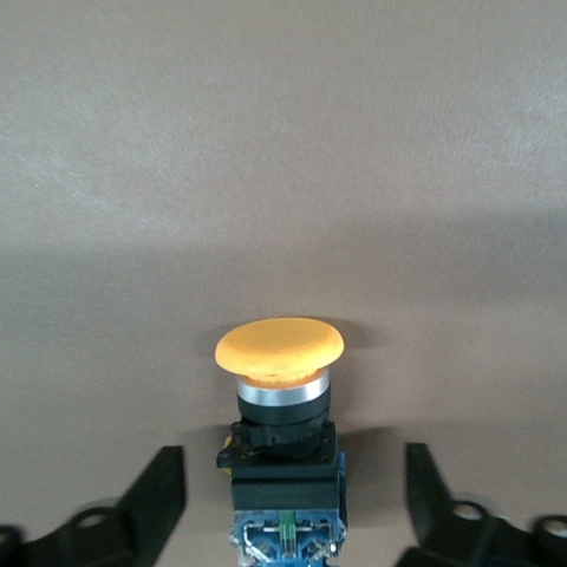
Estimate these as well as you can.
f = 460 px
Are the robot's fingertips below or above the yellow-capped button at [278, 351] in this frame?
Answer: below
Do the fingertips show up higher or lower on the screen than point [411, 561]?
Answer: higher
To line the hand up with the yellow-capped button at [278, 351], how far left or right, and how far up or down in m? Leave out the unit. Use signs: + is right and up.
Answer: [-0.004, 0.046]
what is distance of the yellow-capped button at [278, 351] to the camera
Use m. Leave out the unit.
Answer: 0.136
